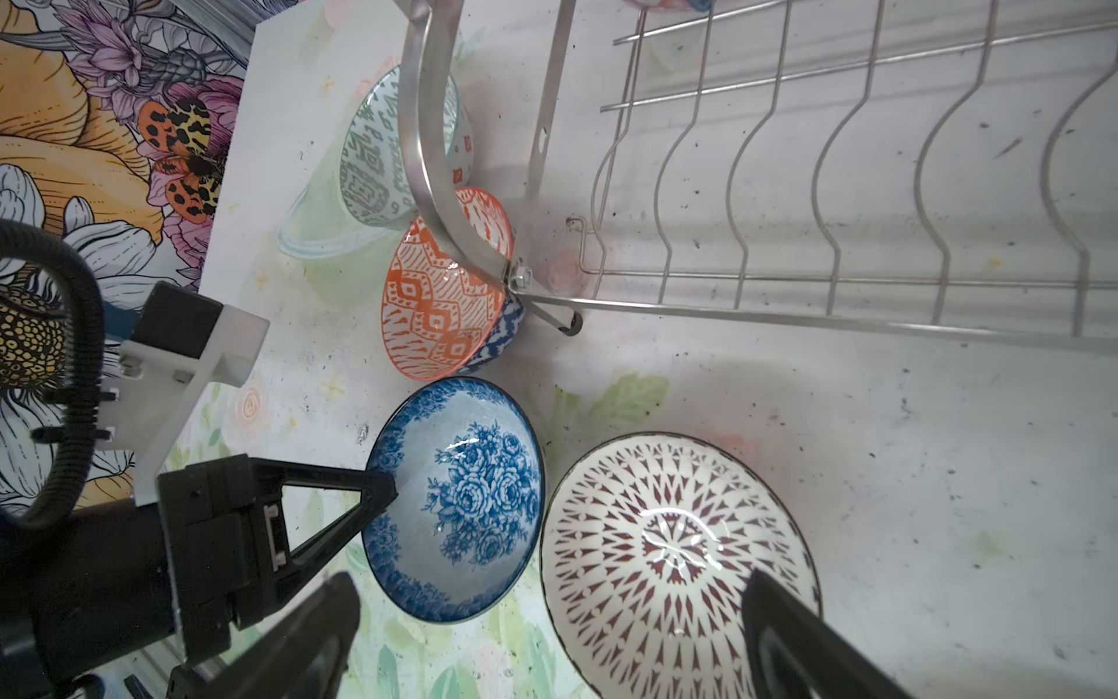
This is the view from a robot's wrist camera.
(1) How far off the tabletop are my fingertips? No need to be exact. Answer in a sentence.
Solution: I'd estimate 6 in.
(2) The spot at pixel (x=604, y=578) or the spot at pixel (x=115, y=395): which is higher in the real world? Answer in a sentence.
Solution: The spot at pixel (x=115, y=395) is higher.
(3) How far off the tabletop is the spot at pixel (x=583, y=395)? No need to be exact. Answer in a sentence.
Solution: It's 0 in up.
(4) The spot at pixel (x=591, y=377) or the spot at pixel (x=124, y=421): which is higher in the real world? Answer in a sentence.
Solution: The spot at pixel (x=124, y=421) is higher.
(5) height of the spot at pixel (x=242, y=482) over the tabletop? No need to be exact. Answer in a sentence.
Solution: It's 6 in up.
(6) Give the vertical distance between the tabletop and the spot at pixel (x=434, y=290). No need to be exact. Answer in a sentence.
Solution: Its height is 1 in.
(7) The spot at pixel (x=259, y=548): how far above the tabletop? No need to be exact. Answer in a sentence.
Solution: It's 5 in up.
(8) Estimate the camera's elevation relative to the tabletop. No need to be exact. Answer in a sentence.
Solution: It's 9 in up.
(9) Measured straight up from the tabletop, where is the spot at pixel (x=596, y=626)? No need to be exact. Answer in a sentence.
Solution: It's 2 in up.
